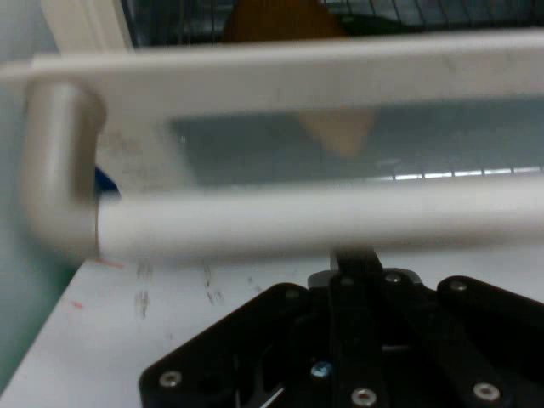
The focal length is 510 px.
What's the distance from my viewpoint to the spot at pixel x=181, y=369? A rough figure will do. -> It's about 11 cm away.
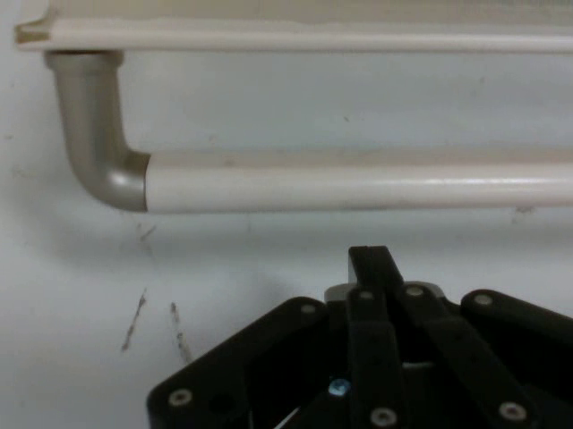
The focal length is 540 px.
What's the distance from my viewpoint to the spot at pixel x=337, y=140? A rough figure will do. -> It's about 30 cm away.
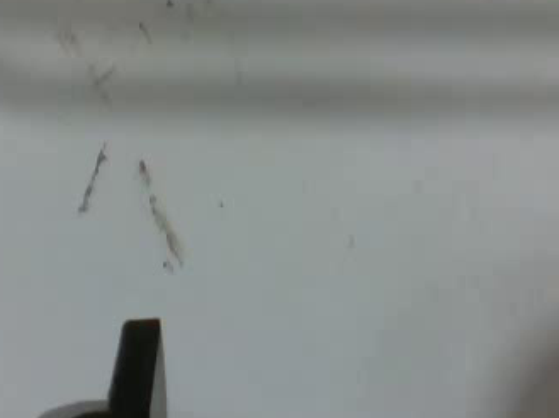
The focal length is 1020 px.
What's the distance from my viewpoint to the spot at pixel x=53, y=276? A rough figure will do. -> It's about 34 cm away.
